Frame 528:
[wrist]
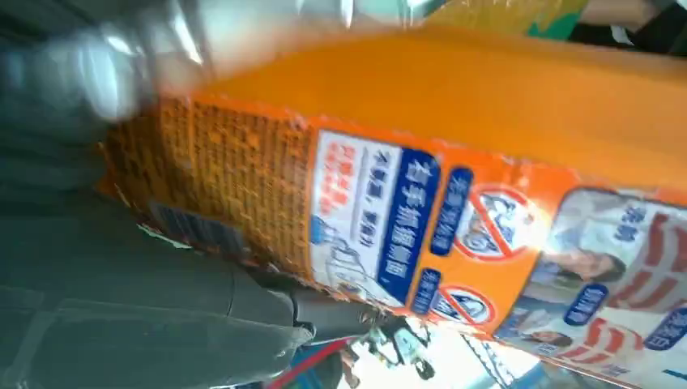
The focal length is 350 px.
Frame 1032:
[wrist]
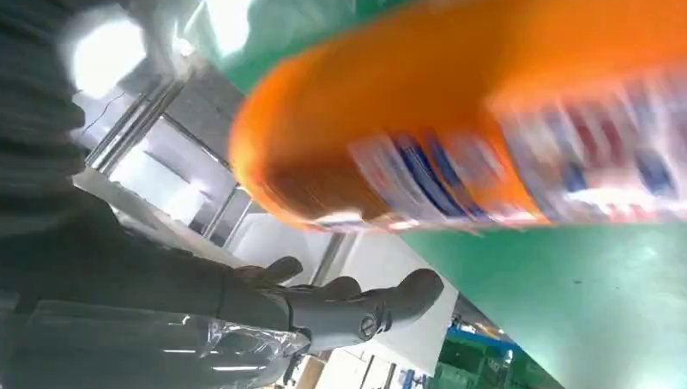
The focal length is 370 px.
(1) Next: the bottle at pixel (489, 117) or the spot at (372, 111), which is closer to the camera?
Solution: bottle at pixel (489, 117)
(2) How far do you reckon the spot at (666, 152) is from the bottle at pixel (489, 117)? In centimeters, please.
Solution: 3
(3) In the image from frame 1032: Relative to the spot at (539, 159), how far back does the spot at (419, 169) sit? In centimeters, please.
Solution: 2
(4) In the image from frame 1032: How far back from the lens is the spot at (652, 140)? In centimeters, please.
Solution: 7
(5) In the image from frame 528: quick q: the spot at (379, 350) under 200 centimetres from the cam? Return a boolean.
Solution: False
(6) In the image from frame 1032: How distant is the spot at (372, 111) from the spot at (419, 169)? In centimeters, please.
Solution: 2
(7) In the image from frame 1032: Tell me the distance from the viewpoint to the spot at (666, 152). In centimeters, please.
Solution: 7
